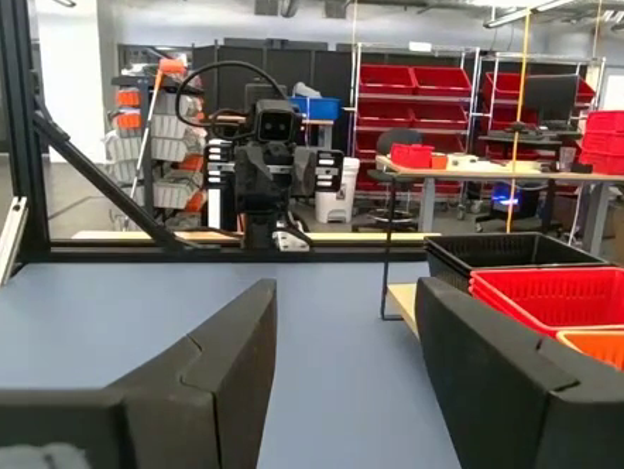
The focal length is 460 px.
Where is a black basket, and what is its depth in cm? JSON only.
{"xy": [499, 254], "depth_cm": 53.1}
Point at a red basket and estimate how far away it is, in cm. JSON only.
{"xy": [617, 122], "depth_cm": 255.8}
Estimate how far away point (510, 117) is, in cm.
419.7
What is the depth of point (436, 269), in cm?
50.1
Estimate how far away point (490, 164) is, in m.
2.760
